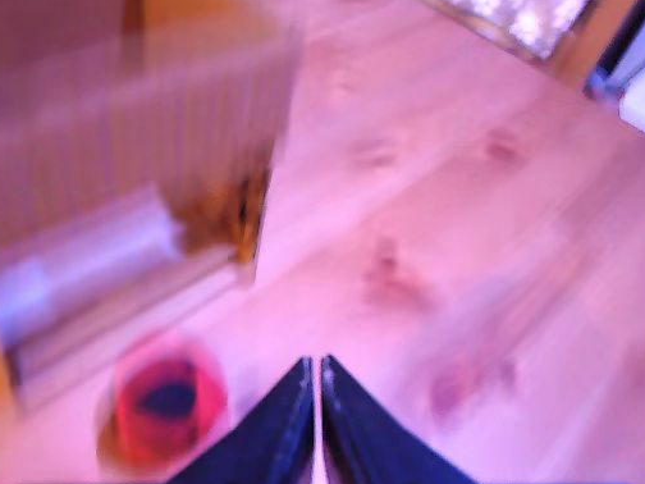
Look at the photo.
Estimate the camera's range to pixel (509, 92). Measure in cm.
56.4 cm
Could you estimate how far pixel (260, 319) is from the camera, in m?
0.340 m
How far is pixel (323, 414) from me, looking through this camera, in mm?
110 mm
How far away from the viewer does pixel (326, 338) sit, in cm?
34.1 cm
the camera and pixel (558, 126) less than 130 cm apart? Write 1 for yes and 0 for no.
1
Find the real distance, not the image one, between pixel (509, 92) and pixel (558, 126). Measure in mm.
57 mm
